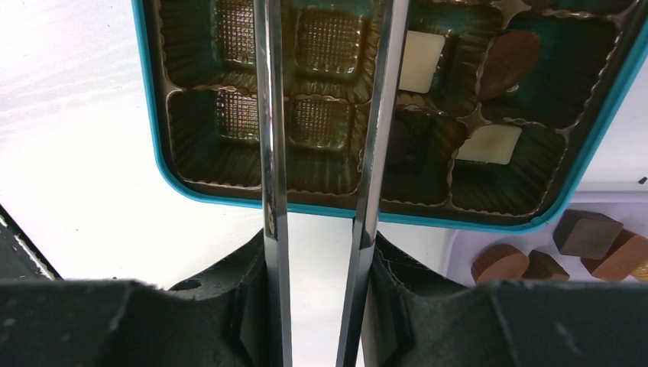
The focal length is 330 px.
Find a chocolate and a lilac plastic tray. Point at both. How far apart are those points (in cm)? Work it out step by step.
Chocolate: pixel (586, 232), depth ≈ 19.7 cm
Lilac plastic tray: pixel (622, 206), depth ≈ 20.3 cm
Gap in the image plane ≈ 3.2 cm
Depth gap = 20.3 − 19.7 = 0.6 cm
Total distance = √(gap in the image plane² + depth gap²) = √(3.2² + 0.6²) = 3.3 cm
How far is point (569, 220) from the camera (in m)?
0.202
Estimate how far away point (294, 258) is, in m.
0.237
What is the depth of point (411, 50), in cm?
15.2
